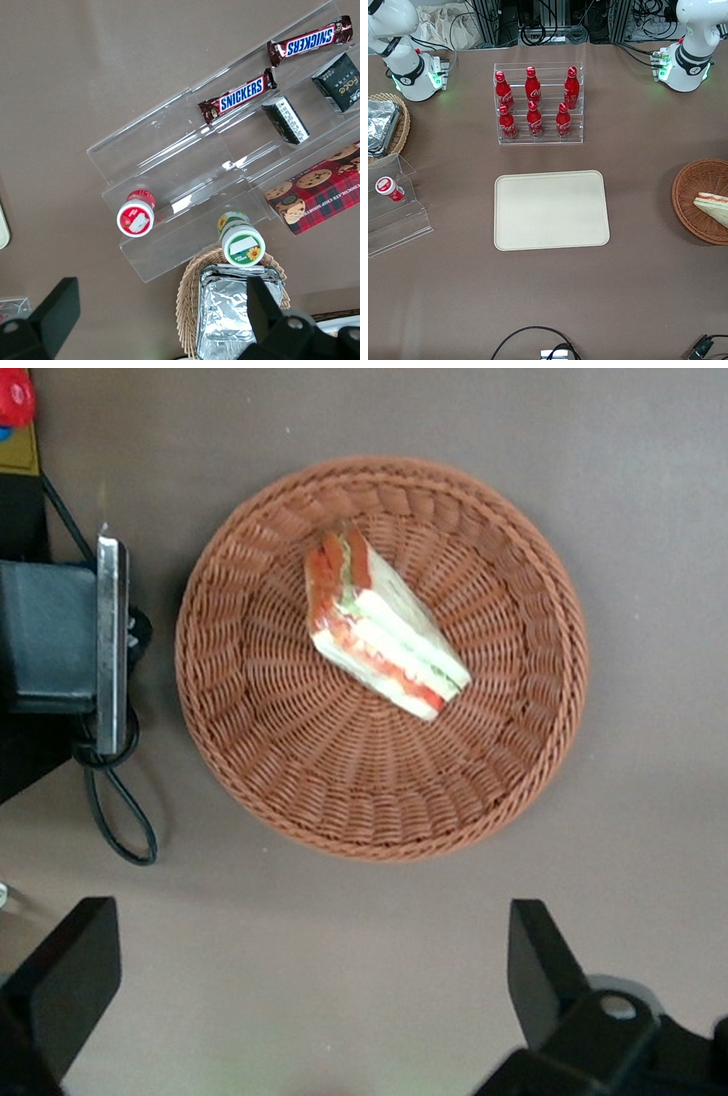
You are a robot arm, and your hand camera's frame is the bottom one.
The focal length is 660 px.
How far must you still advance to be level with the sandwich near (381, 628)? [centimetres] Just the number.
24.1

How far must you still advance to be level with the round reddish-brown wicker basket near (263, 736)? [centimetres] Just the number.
37.3

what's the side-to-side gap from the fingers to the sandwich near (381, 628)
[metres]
right 0.021

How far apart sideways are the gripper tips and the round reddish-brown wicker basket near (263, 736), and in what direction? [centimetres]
left 7.0

